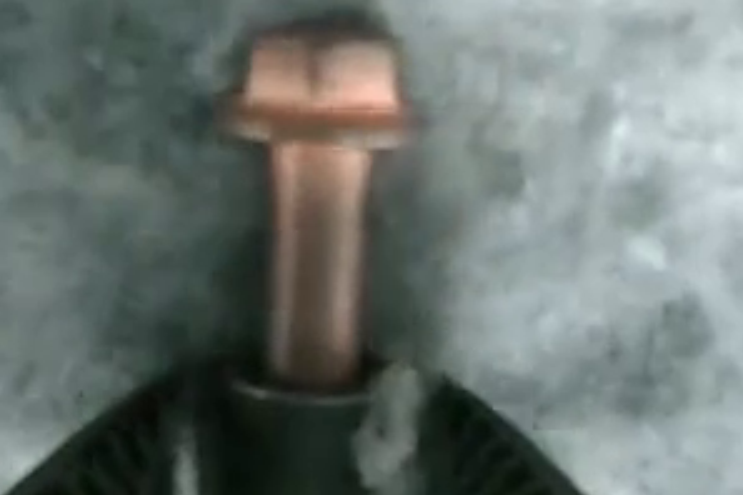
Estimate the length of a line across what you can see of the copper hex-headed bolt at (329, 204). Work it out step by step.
Real span ≈ 3.3 cm
Opposite edges: (303, 25), (355, 373)
Span in pixels = √((355 - 303)² + (373 - 25)²) = 352 px
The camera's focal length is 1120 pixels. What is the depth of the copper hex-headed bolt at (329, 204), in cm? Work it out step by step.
Distance = focal length · real span / span in pixels = 1120 · 3.3 / 352 = 10.5 cm
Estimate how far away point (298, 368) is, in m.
0.106
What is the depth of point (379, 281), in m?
0.115
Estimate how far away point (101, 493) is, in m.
0.099
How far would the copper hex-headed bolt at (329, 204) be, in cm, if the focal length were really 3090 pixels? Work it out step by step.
Distance = focal length · real span / span in pixels = 3090 · 3.3 / 352 = 29.0 cm
